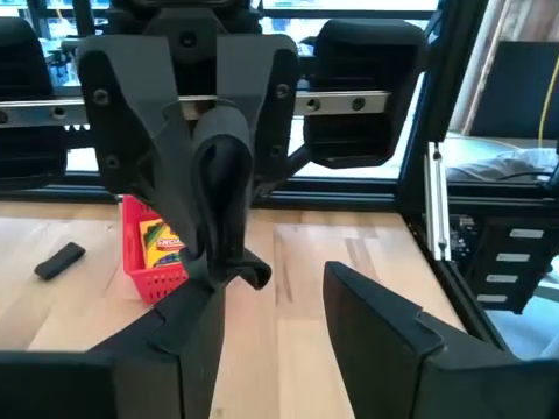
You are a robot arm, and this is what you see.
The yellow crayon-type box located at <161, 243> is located 353 millimeters from the end effector's fingertips.
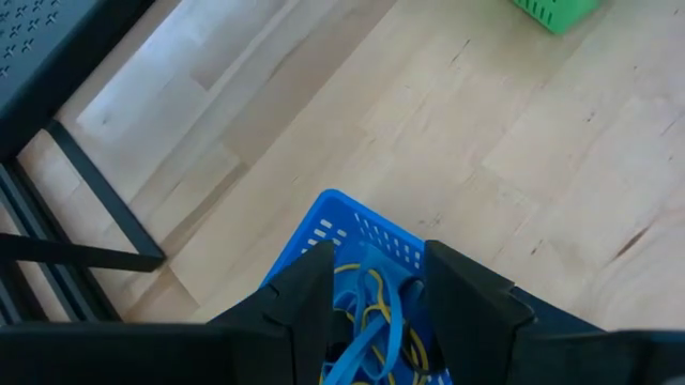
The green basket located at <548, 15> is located 231 millimeters from the end effector's fingertips.
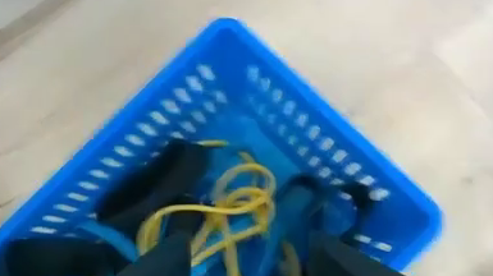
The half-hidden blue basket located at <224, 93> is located 108 millimeters from the end effector's fingertips.
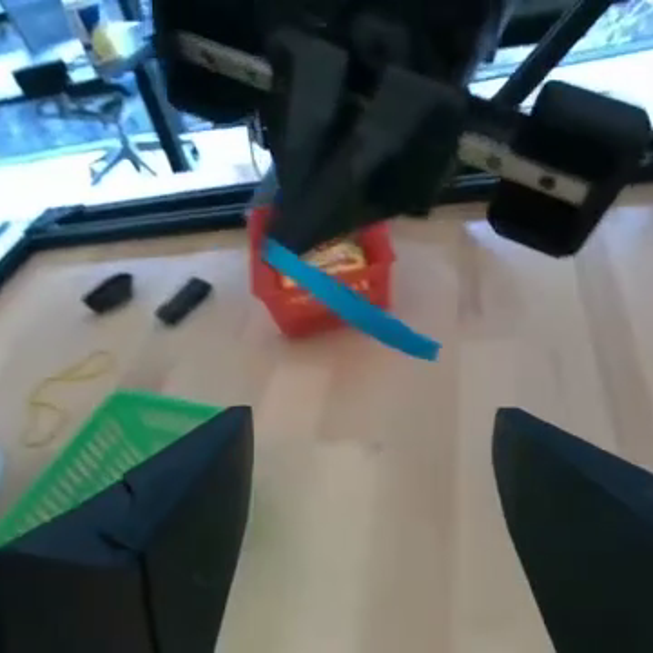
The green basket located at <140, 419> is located 321 millimeters from the end effector's fingertips.
